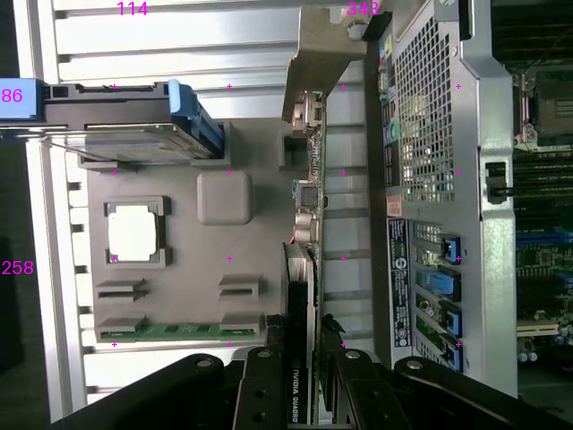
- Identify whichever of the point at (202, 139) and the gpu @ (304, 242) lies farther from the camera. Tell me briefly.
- Looks like the point at (202, 139).
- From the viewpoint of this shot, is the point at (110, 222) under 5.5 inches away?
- No.
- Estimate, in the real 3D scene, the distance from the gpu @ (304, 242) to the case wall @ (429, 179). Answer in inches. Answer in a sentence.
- I'd say 4.6 inches.
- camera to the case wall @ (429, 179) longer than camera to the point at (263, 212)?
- No.
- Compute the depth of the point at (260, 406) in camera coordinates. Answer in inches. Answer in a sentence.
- That's 3.1 inches.
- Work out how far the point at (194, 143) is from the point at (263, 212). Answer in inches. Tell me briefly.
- Around 4.7 inches, point to point.
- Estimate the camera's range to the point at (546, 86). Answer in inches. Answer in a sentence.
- It's 12.2 inches away.
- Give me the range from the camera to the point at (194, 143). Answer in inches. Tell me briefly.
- Approximately 8.9 inches.
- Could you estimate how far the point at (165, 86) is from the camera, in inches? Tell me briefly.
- Depth: 6.8 inches.
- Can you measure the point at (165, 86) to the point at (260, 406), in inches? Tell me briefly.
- About 6.0 inches apart.
